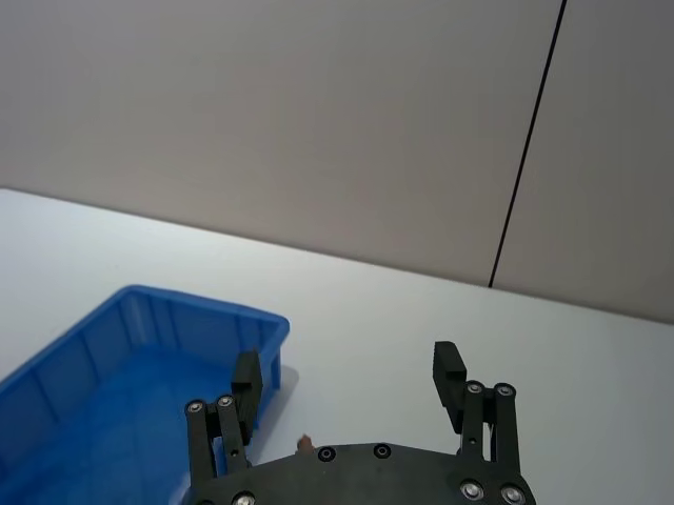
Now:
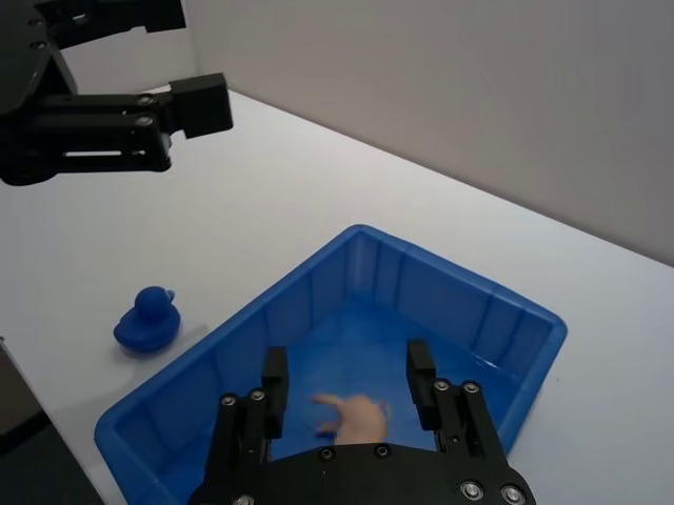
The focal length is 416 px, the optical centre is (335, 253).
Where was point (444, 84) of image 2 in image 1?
[209, 164]
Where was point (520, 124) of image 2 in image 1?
[271, 187]
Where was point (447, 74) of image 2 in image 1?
[208, 156]
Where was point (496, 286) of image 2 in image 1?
[240, 307]
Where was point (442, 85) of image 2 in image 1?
[208, 165]
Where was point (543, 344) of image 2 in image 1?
[271, 339]
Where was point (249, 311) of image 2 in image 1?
[15, 377]
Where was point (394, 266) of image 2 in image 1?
[165, 314]
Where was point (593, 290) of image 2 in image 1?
[341, 299]
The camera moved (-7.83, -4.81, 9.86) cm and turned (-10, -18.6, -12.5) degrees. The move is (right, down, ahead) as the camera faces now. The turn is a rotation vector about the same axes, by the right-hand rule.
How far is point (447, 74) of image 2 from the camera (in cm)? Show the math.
In image 1: (208, 156)
Lens distortion: small
With the camera's turn undone = (208, 156) rotated by (10, 18.6, 12.5) degrees = (375, 69)
Disparity in x = 375 − 447 = -72 px
Pixels from centre = 375 − 335 = 40 px
Depth = (focal length × move right − pixels from centre × move ahead) / disparity = (416 × (-7.83) − 40 × 9.86) / (-72) = (-3257.28 − 394.4) / (-72) = -3651.68 / (-72) = 50.7 cm
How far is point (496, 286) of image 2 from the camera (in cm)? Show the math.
In image 1: (240, 307)
Lens distortion: small
With the camera's turn undone = (240, 307) rotated by (10, 18.6, 12.5) degrees = (375, 227)
Disparity in x = 375 − 496 = -121 px
Pixels from centre = 375 − 335 = 40 px
Depth = (focal length × move right − pixels from centre × move ahead) / disparity = (416 × (-7.83) − 40 × 9.86) / (-121) = (-3257.28 − 394.4) / (-121) = -3651.68 / (-121) = 30.2 cm
